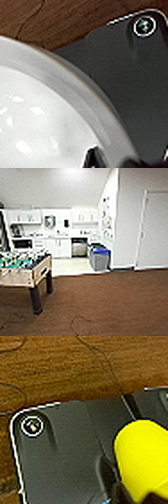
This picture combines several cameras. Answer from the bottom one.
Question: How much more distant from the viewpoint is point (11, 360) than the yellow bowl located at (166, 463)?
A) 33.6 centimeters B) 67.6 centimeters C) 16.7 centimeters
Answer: B

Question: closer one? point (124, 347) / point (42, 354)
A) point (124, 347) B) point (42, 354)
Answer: B

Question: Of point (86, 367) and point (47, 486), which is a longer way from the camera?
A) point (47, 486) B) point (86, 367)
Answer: B

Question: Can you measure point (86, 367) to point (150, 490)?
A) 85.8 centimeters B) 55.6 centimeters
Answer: A

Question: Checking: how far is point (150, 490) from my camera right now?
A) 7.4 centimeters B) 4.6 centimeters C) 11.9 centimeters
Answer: C

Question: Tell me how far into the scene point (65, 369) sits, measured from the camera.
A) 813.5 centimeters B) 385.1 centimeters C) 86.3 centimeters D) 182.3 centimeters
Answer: C

